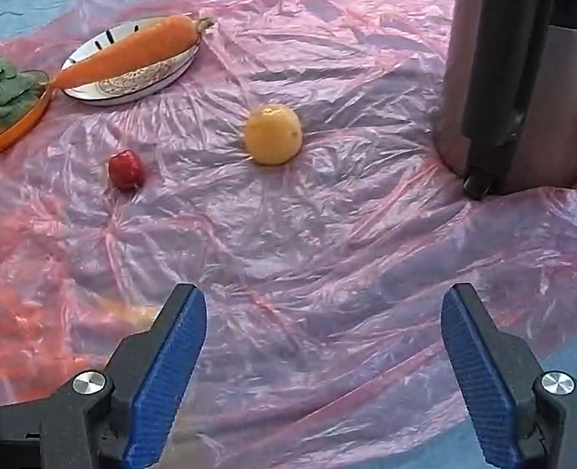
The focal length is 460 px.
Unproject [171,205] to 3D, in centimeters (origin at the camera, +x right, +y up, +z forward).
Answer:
(-9.6, 2.2, 36.8)

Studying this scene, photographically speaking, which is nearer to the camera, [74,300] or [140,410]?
[140,410]

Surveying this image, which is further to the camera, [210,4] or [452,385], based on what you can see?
[210,4]

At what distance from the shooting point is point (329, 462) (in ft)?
0.77

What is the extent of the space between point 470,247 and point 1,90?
0.54 m

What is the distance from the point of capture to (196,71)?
1.620 ft

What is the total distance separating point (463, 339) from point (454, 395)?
0.17m

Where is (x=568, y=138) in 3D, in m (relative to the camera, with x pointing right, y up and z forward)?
(0.211, 0.067, 0.291)

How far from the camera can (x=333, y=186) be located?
0.36 meters

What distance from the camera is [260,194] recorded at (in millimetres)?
366

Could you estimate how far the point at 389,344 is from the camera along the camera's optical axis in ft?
0.90

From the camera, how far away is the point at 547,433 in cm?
6.7

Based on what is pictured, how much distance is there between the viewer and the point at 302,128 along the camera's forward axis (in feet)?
1.32

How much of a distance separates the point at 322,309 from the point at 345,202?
0.09m

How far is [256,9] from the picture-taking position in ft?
1.87

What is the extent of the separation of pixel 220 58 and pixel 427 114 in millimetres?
242

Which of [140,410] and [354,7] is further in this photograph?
[354,7]
